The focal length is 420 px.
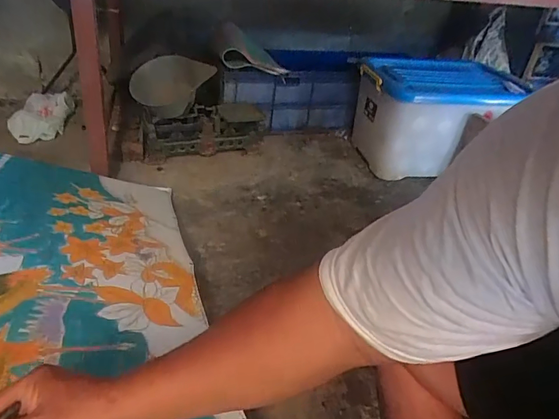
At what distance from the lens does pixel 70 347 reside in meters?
0.617

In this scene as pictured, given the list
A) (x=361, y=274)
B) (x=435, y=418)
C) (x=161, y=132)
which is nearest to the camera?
(x=361, y=274)

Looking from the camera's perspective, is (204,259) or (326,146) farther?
(326,146)

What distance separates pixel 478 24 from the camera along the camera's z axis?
67.80 inches

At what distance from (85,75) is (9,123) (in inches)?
21.57

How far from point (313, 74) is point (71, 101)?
3.320ft

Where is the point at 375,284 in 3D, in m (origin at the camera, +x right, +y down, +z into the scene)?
(0.070, 0.054, 0.323)

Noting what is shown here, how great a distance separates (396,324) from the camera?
1.041ft

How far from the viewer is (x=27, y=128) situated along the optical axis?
4.821ft

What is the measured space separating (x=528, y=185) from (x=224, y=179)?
50.39 inches

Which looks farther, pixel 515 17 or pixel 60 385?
pixel 515 17

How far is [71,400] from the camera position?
384 millimetres

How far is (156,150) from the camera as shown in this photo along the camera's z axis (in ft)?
4.812

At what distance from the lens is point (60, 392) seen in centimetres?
38.7

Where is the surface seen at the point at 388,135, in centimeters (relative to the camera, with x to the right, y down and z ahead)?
(37.3, -26.3, 146.6)

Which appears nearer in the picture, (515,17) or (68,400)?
(68,400)

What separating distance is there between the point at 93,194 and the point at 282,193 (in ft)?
2.015

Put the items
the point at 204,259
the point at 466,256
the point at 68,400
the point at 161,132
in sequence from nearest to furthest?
the point at 466,256, the point at 68,400, the point at 204,259, the point at 161,132

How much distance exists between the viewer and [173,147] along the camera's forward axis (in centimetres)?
147.5

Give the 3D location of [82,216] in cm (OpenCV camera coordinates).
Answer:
(-46.9, 1.4, 96.7)

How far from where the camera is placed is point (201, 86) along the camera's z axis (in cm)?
136.2

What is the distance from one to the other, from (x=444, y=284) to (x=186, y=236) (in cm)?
96.7

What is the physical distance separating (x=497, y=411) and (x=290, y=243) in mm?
725
